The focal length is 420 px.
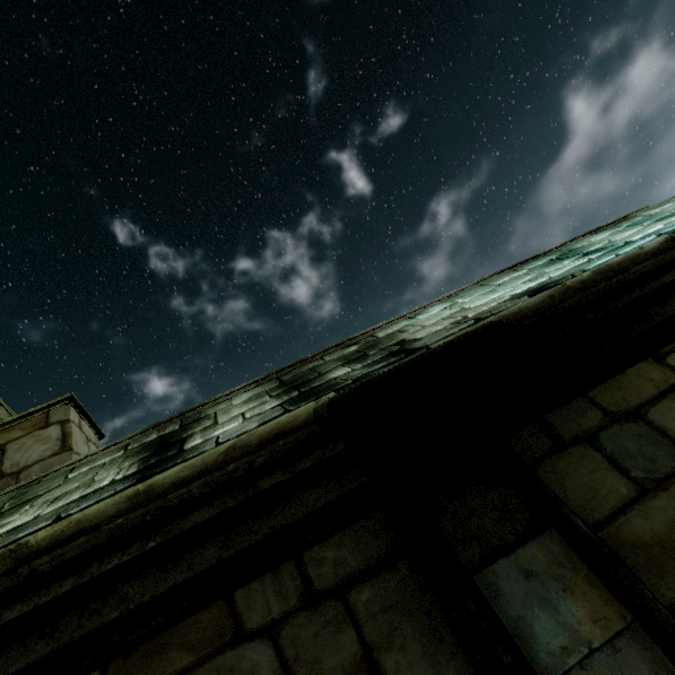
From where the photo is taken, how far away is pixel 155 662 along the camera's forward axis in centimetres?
136

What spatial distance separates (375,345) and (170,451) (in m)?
1.78

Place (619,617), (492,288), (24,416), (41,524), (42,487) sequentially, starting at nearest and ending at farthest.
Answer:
(619,617)
(41,524)
(42,487)
(492,288)
(24,416)

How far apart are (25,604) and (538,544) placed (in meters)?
1.70

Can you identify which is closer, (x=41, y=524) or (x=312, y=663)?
(x=312, y=663)

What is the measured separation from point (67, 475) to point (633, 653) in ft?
11.4

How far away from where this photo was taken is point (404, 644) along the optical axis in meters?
1.33

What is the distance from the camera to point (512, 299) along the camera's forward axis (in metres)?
3.14

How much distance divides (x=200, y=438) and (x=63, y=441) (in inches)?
82.9

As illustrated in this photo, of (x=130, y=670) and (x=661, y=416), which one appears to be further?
(x=661, y=416)

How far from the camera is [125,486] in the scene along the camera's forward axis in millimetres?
2262

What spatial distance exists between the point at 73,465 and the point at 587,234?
18.2 ft

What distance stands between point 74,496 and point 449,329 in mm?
2668

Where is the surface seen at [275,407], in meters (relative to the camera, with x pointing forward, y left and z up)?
(2.86, 0.42, -0.48)

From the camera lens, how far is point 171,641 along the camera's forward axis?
1403mm

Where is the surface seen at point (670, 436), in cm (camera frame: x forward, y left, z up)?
(171, -135, -40)

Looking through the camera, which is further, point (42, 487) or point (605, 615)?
point (42, 487)

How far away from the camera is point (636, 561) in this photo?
55.8 inches

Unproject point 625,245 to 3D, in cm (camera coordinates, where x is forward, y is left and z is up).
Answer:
(350, -238, 76)

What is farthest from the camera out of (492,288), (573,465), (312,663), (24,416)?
(24,416)

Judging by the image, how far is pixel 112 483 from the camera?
260cm

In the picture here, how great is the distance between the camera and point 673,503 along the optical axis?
60.2 inches

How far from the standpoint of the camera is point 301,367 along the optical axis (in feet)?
12.2
